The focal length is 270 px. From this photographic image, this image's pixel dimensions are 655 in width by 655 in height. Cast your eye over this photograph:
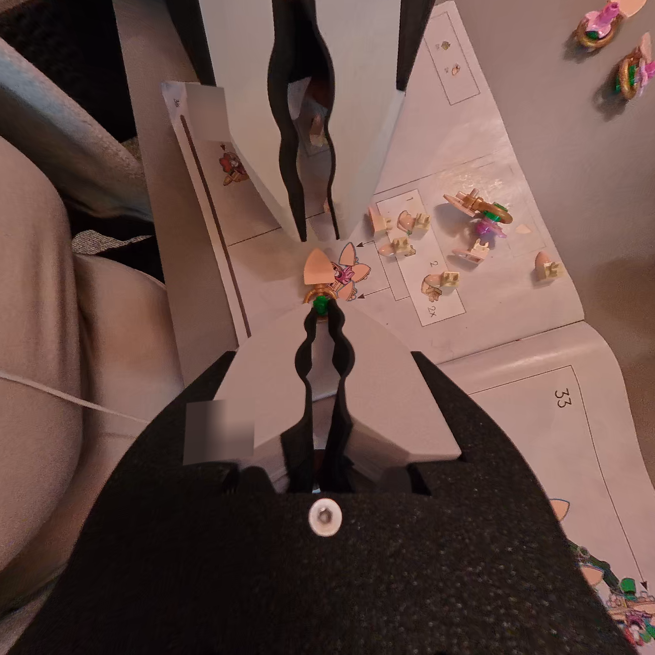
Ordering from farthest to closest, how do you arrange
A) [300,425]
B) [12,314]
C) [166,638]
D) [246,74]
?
[12,314]
[246,74]
[300,425]
[166,638]

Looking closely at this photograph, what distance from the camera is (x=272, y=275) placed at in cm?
15.6

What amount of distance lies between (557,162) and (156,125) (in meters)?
0.235

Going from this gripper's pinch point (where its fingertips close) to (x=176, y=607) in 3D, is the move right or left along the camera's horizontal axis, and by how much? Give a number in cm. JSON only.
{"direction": "left", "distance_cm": 2.0}

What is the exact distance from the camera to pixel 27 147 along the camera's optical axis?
7.52 inches

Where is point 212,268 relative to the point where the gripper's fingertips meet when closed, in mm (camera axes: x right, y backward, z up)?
(-66, -17, 24)

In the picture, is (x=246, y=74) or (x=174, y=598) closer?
(x=174, y=598)

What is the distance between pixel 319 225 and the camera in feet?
0.513

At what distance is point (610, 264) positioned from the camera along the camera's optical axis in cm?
14.4

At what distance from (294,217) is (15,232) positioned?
5.41 inches

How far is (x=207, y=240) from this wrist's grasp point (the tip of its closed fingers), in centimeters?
8.2

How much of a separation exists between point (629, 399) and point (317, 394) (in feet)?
0.517

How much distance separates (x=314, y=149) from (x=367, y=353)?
0.133 meters

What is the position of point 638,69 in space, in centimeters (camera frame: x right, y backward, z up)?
(15.7, -13.9, 13.1)

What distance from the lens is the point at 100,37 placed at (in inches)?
8.30

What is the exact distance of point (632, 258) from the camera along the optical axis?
5.63 inches

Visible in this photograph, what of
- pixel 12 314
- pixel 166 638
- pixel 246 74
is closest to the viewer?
pixel 166 638

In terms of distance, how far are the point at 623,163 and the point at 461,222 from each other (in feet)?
0.298

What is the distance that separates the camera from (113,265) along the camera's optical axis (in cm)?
24.0

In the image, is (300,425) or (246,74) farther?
(246,74)

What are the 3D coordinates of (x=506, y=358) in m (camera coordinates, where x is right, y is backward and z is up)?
(0.092, -0.142, -0.016)

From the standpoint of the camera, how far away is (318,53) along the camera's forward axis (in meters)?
0.121

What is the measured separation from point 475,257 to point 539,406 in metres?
0.081

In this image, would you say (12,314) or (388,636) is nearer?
(388,636)

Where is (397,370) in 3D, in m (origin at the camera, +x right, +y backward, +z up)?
(0.022, -0.087, -0.014)

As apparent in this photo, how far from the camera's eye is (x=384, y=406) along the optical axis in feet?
0.246

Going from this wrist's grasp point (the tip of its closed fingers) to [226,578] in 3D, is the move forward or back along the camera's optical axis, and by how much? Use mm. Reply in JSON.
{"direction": "back", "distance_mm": 101}
